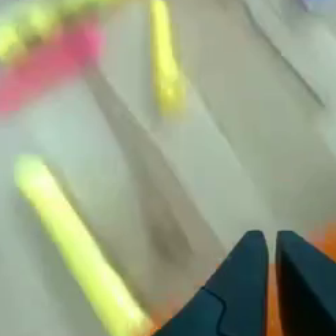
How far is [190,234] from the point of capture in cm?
23.0

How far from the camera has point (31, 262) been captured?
0.25m

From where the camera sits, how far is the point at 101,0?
0.31m

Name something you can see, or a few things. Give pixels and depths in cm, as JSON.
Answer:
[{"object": "yellow marker", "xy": [80, 253], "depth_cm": 22.7}]

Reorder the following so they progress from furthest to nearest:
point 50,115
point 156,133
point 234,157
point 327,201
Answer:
point 50,115 → point 156,133 → point 234,157 → point 327,201

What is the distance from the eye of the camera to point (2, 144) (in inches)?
11.50

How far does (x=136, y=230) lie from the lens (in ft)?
0.79

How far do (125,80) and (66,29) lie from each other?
6.0 centimetres

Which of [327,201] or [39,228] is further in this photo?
[39,228]

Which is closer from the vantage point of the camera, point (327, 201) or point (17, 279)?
point (327, 201)

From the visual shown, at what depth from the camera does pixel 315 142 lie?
0.23 m

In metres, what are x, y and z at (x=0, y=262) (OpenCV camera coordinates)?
(-0.089, 0.052, 0.256)

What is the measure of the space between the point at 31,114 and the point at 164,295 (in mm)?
148

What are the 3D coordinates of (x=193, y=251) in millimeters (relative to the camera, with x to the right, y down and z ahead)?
(13, 43, 226)

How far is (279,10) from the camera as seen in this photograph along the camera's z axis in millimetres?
276

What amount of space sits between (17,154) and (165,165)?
3.76 inches

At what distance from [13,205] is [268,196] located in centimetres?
14.7

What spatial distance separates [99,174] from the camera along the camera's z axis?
262 mm
